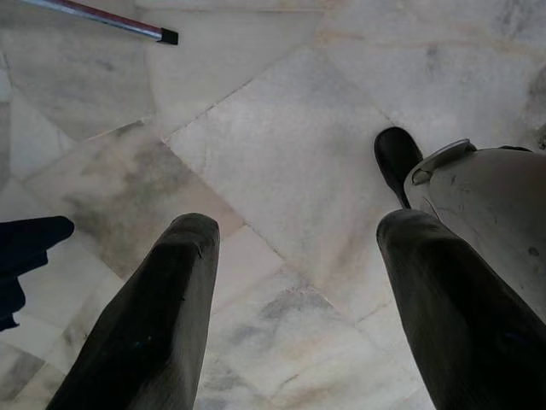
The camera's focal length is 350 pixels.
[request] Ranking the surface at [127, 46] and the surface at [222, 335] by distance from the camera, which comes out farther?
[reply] The surface at [222, 335].
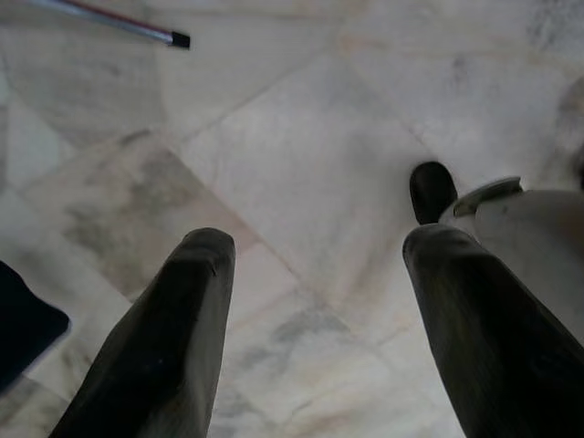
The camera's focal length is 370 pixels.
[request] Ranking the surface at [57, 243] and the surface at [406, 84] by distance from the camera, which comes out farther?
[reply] The surface at [57, 243].
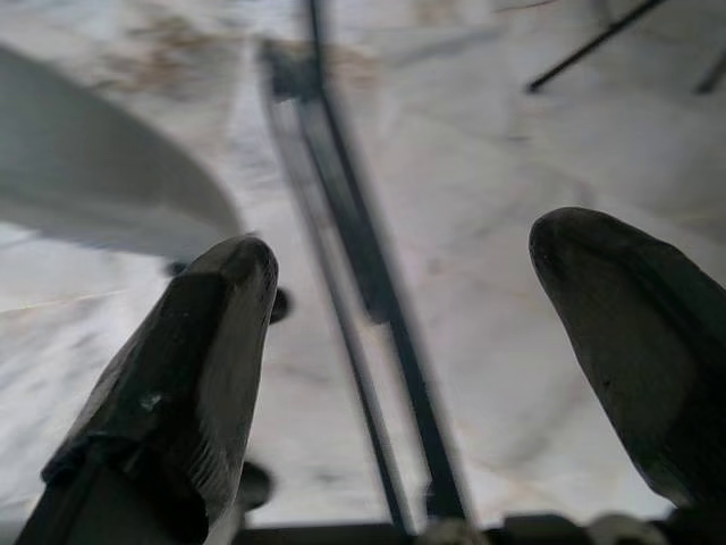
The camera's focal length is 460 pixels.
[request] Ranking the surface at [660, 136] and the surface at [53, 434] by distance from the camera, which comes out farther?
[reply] The surface at [660, 136].
